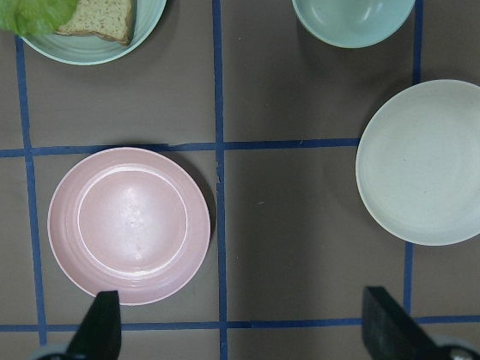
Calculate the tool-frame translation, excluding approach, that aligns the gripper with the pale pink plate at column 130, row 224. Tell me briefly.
Move 0.113 m left and 0.070 m down.
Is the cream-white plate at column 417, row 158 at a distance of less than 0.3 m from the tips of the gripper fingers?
nope
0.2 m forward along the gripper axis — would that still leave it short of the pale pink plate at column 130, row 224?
yep
